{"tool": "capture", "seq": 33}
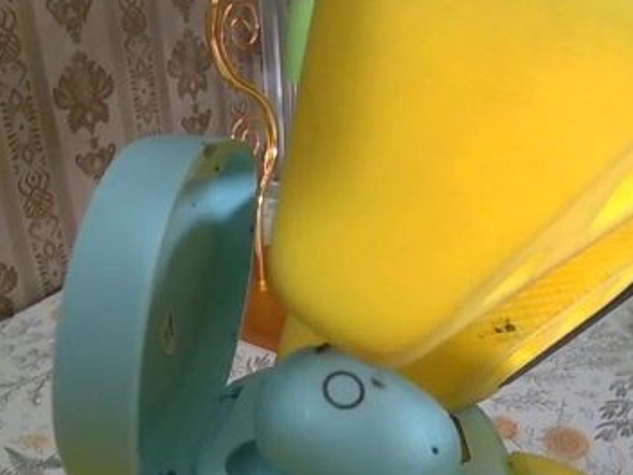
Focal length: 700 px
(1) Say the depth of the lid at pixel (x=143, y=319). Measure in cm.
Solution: roughly 6cm
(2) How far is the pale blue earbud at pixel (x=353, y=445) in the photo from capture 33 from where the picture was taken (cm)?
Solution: roughly 6cm
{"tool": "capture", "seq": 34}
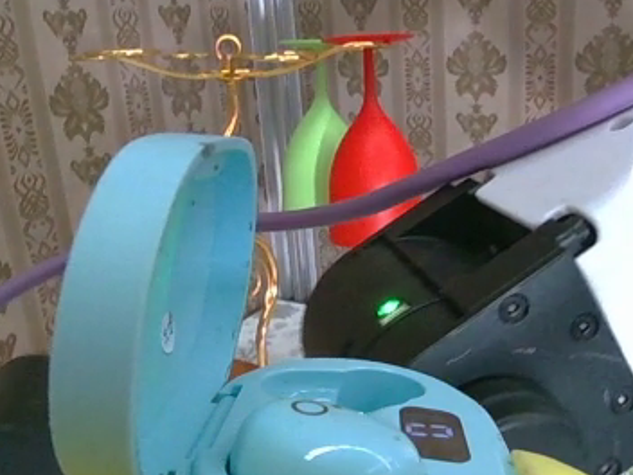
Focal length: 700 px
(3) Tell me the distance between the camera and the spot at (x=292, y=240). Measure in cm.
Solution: roughly 97cm
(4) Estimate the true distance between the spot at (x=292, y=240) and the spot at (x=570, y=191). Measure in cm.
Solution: roughly 81cm
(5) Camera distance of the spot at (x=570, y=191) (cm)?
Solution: roughly 16cm
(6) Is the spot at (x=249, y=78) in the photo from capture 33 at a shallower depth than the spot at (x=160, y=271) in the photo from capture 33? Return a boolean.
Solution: false
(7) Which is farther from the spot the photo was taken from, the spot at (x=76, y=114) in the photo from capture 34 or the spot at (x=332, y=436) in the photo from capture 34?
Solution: the spot at (x=76, y=114) in the photo from capture 34
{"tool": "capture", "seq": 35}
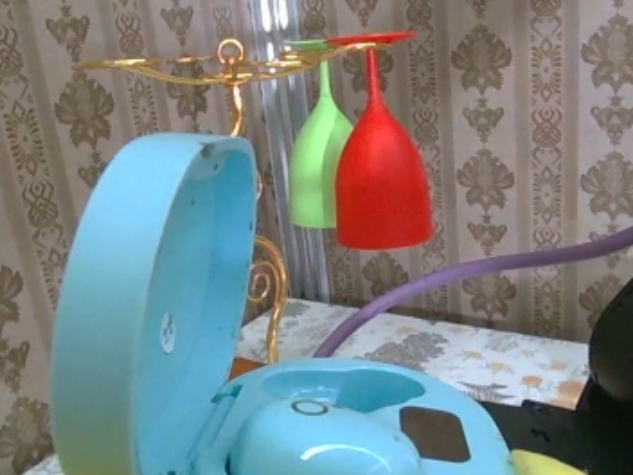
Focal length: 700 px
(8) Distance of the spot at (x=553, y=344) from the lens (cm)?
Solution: roughly 73cm
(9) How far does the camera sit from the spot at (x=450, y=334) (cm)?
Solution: roughly 79cm
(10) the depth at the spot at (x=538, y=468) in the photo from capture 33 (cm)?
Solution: roughly 8cm
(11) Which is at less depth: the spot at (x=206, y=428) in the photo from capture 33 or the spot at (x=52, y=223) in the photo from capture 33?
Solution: the spot at (x=206, y=428) in the photo from capture 33
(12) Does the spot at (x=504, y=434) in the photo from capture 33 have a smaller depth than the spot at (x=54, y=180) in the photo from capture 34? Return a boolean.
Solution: true
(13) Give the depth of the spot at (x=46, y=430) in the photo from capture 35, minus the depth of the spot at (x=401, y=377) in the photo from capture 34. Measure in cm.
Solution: 56cm
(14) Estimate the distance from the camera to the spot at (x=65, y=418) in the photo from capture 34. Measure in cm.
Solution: roughly 6cm
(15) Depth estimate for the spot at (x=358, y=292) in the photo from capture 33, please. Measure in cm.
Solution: roughly 6cm
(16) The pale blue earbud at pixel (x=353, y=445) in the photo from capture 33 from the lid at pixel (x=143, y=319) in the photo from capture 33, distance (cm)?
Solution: roughly 2cm
